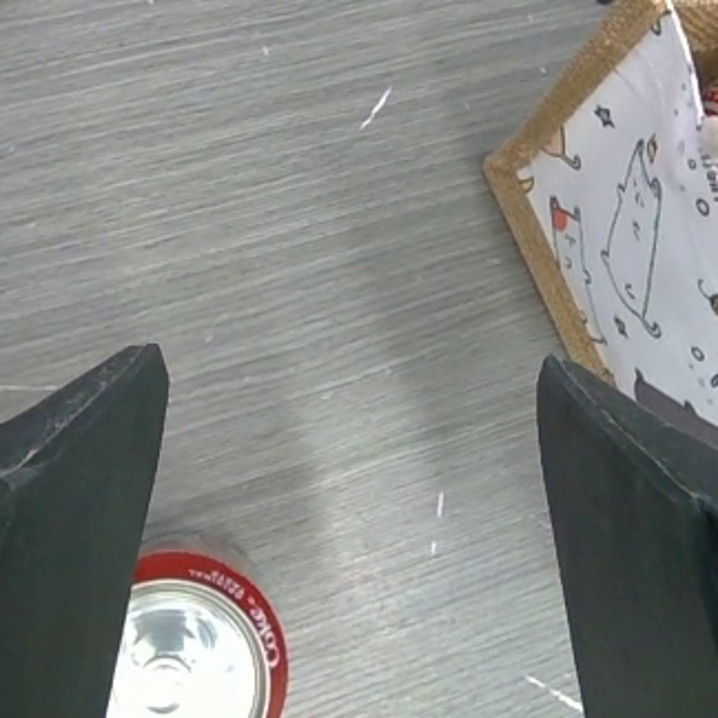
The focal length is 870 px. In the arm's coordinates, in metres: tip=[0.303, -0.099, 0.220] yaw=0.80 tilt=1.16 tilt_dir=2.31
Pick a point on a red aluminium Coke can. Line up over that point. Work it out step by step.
Red aluminium Coke can: at (200, 670)
Spot straight below the gripper: (284, 452)
Gap right in the picture ≈ -0.026 m
Gap up in the picture ≈ -0.063 m
Picture right, in the arm's axes = (cos(yaw), sin(yaw)) = (cos(0.80), sin(0.80)) = (0.697, 0.717)
Picture up, in the arm's axes = (-sin(yaw), cos(yaw)) = (-0.717, 0.697)
Move = gap right × picture right + gap up × picture up = -0.026 × (0.697, 0.717) + (-0.063) × (-0.717, 0.697) = (0.027, -0.063) m
Goal = tip + move = (0.303, -0.099) + (0.027, -0.063) = (0.330, -0.162) m
Distance to move = √(0.027² + (-0.063)²) = 0.069 m
Already lined up (within 0.02 m)? 0.069 ≥ 0.02, so no
